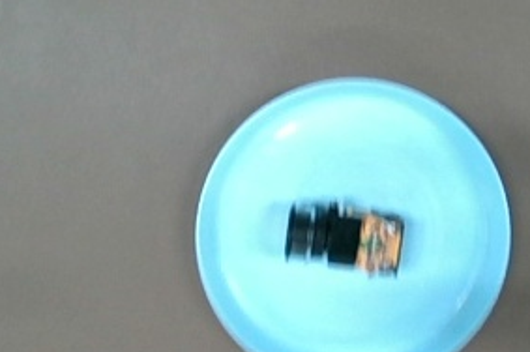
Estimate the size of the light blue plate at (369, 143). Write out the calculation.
Actual span ≈ 18.7 cm
Opposite edges: (242, 346), (463, 125)
Apparent span = √((463 − 242)² + (346 − 125)²) = 313 px
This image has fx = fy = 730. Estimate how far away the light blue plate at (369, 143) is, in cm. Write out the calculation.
Depth = focal length × actual span / apparent span = 730 × 18.7 / 313 = 43.6 cm
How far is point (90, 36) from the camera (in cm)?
42.4
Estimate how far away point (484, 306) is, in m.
0.439
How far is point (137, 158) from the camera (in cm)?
43.9
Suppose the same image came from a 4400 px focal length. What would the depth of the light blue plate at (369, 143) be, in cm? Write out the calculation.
Depth = focal length × actual span / apparent span = 4400 × 18.7 / 313 = 262.9 cm
